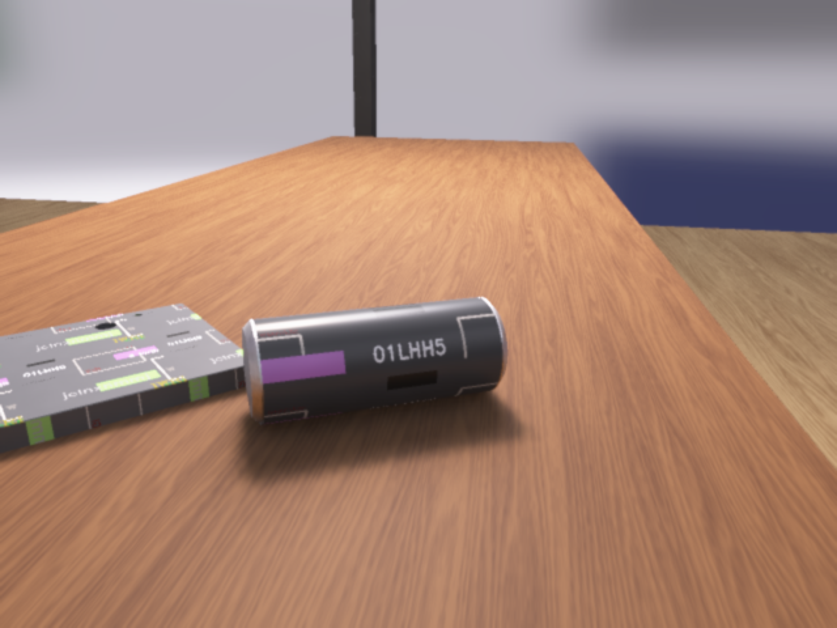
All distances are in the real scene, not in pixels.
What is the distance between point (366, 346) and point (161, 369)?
~12 cm

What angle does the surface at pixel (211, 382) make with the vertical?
~1 degree

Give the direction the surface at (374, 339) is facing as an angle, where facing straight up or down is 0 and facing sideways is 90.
~47 degrees

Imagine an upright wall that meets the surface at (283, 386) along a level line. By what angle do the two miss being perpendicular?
~85 degrees

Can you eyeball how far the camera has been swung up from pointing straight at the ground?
~70 degrees

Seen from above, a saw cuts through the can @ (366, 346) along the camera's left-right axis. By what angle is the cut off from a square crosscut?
~71 degrees

